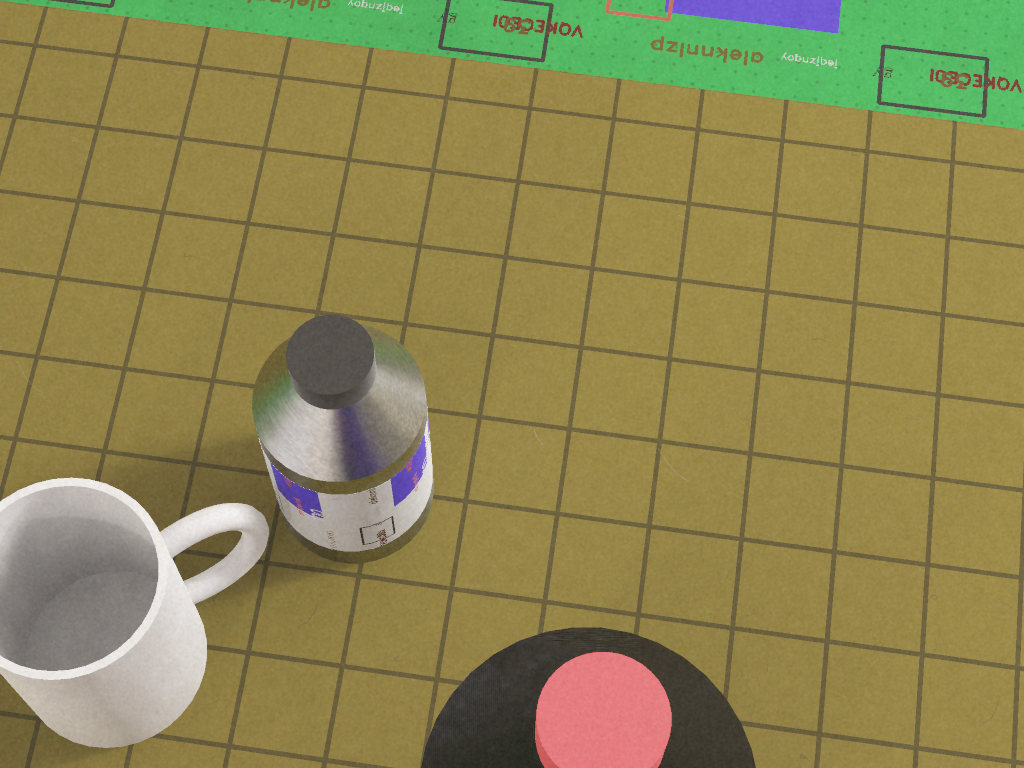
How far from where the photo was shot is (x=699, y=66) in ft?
5.317

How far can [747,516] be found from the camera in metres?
0.782

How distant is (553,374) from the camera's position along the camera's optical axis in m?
0.806

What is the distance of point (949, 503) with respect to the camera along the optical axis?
2.573 feet

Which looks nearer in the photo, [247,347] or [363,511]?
[363,511]

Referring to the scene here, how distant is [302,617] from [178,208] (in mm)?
191

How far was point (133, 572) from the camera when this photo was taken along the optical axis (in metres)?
0.766

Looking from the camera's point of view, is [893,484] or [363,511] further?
[893,484]

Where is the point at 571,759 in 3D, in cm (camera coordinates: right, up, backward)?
(1.3, -8.2, -42.9)

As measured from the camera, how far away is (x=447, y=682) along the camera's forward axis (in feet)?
2.473

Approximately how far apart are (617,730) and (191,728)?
351 millimetres

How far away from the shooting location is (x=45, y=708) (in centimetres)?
69.6

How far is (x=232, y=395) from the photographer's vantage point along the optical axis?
0.801 m

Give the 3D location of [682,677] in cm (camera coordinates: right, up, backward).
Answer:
(4.4, -7.5, -49.9)

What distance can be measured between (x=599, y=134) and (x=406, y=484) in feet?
0.690

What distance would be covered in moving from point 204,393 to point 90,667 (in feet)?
0.571

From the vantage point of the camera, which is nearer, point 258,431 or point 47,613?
point 258,431

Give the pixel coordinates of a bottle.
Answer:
(346, 439)
